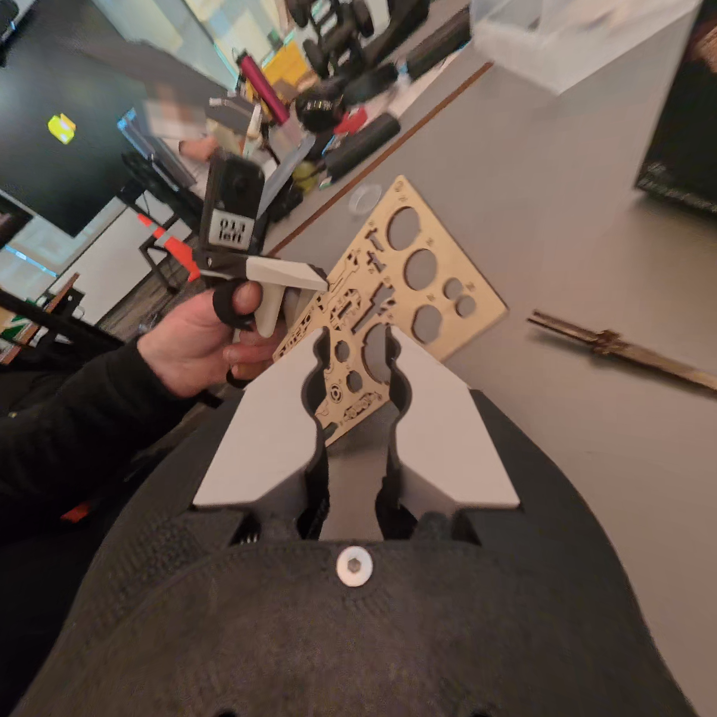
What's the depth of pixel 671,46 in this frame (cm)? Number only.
25.1

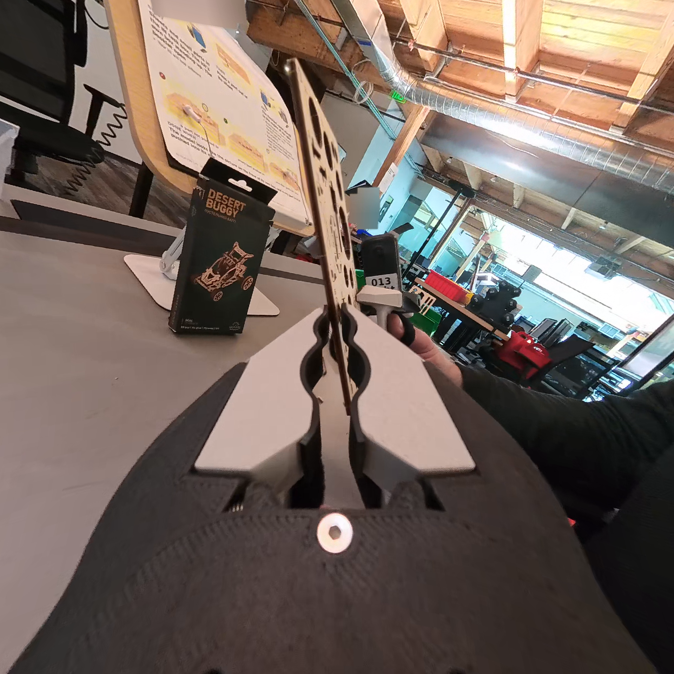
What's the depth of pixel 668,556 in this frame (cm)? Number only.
22.1

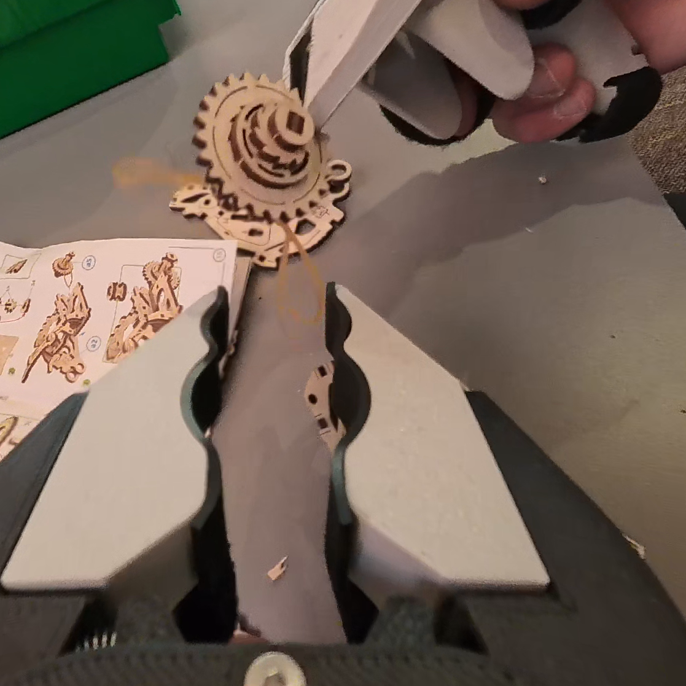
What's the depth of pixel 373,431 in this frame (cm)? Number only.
8.6

